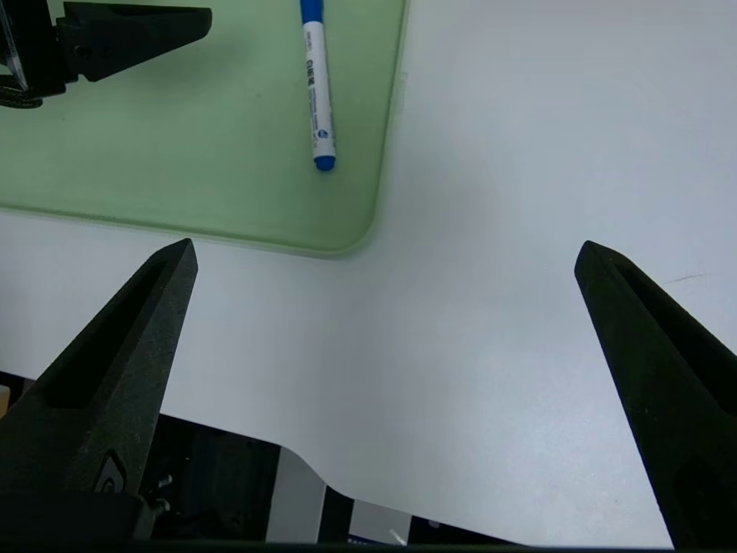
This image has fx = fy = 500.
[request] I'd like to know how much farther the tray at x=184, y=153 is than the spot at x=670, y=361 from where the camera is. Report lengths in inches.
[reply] 12.1 inches.
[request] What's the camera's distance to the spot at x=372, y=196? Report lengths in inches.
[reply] 14.2 inches.
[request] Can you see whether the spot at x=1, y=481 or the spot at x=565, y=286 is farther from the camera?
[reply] The spot at x=565, y=286.
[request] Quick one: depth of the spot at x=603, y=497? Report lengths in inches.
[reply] 12.7 inches.
